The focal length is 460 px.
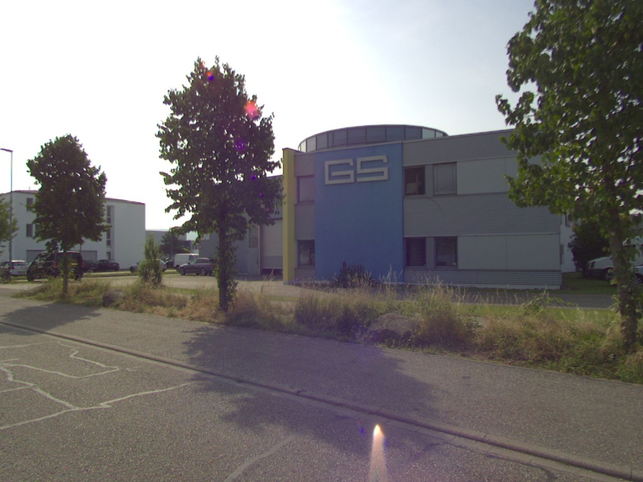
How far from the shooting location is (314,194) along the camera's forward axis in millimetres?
24167

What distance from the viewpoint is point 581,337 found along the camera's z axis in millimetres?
6823

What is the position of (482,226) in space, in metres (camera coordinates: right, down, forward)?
(7.13, -0.62, 21.39)

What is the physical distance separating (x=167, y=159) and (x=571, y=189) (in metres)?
8.60

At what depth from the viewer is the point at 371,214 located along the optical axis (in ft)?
75.7

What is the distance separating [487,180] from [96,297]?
55.3ft

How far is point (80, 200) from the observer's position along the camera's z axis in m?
14.8

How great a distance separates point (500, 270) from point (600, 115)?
15.5 m

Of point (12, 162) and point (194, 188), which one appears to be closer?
point (194, 188)

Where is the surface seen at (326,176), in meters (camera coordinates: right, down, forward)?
(0.23, -3.22, 23.95)

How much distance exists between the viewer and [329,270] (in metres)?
23.8

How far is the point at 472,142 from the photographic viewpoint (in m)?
21.7

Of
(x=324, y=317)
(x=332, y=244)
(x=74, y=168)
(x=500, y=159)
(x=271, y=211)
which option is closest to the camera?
(x=324, y=317)

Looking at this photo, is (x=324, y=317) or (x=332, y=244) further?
(x=332, y=244)

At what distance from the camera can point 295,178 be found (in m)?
24.7

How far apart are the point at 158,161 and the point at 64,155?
248 inches

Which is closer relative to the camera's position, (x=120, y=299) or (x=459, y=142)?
(x=120, y=299)

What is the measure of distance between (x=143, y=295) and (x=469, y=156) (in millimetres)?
15555

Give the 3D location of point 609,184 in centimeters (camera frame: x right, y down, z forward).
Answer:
(369, -71, 635)

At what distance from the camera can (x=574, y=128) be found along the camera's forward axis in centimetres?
660

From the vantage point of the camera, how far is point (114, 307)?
497 inches

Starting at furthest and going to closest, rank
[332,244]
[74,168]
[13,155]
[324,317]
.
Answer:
1. [13,155]
2. [332,244]
3. [74,168]
4. [324,317]

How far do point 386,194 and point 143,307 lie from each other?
45.9ft
